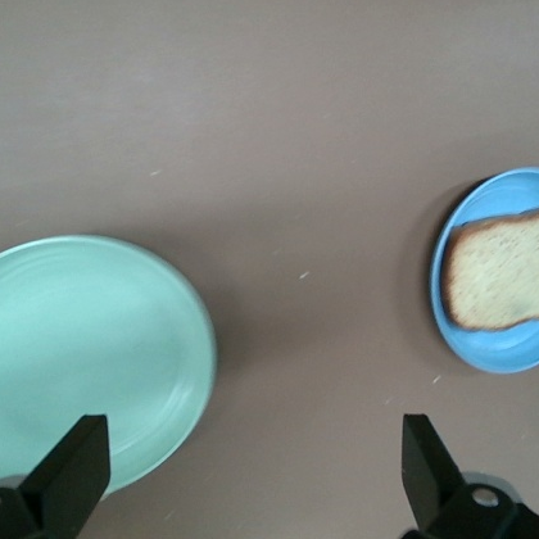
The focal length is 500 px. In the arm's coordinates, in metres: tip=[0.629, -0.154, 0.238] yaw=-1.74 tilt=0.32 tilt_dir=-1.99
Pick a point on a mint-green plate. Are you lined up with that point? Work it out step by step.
Mint-green plate: at (67, 327)
Spot straight below the gripper: (182, 267)
Error right in the image ≈ -0.088 m
Error up in the image ≈ -0.035 m
Image right, in the arm's axes = (cos(yaw), sin(yaw)) = (cos(-1.74), sin(-1.74)) = (-0.168, -0.986)
Image up, in the arm's axes = (-sin(yaw), cos(yaw)) = (0.986, -0.168)
Move = error right × image right + error up × image up = -0.088 × (-0.168, -0.986) + (-0.035) × (0.986, -0.168) = (-0.020, 0.093) m
Goal = tip + move = (0.629, -0.154) + (-0.020, 0.093) = (0.609, -0.061) m
Length of the move = √((-0.020)² + 0.093²) = 0.095 m
Lined up (within 0.02 m)? 0.095 ≥ 0.02, so no
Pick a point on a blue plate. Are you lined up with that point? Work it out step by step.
Blue plate: at (513, 349)
Spot straight below the gripper: (182, 267)
Error right in the image ≈ 0.325 m
Error up in the image ≈ -0.113 m
Image right, in the arm's axes = (cos(yaw), sin(yaw)) = (cos(-1.74), sin(-1.74)) = (-0.168, -0.986)
Image up, in the arm's axes = (-sin(yaw), cos(yaw)) = (0.986, -0.168)
Move = error right × image right + error up × image up = 0.325 × (-0.168, -0.986) + (-0.113) × (0.986, -0.168) = (-0.166, -0.301) m
Goal = tip + move = (0.629, -0.154) + (-0.166, -0.301) = (0.463, -0.455) m
Length of the move = √((-0.166)² + (-0.301)²) = 0.344 m
Lined up (within 0.02 m)? 0.344 ≥ 0.02, so no
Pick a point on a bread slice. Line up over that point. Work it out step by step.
Bread slice: at (503, 275)
Spot straight below the gripper: (182, 267)
Error right in the image ≈ 0.296 m
Error up in the image ≈ -0.030 m
Image right, in the arm's axes = (cos(yaw), sin(yaw)) = (cos(-1.74), sin(-1.74)) = (-0.168, -0.986)
Image up, in the arm's axes = (-sin(yaw), cos(yaw)) = (0.986, -0.168)
Move = error right × image right + error up × image up = 0.296 × (-0.168, -0.986) + (-0.030) × (0.986, -0.168) = (-0.079, -0.287) m
Goal = tip + move = (0.629, -0.154) + (-0.079, -0.287) = (0.550, -0.441) m
Length of the move = √((-0.079)² + (-0.287)²) = 0.298 m
Lined up to begin with (within 0.02 m)? 0.298 ≥ 0.02, so no
